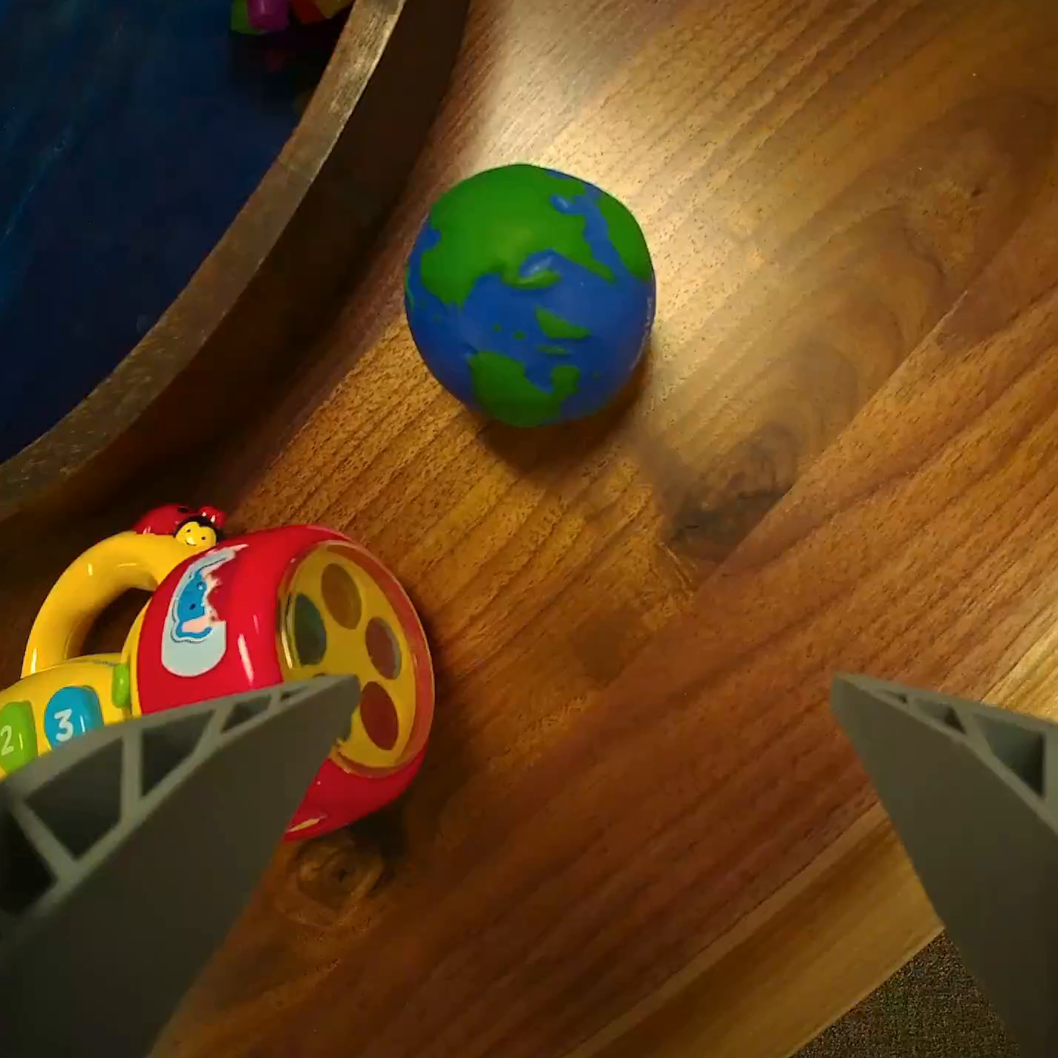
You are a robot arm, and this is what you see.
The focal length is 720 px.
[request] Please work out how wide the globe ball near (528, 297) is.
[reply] 6.0 centimeters.
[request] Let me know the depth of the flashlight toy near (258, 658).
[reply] 14.7 centimeters.
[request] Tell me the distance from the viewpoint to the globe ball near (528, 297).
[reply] 15.6 centimeters.
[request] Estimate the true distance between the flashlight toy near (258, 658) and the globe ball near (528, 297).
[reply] 9.6 centimeters.
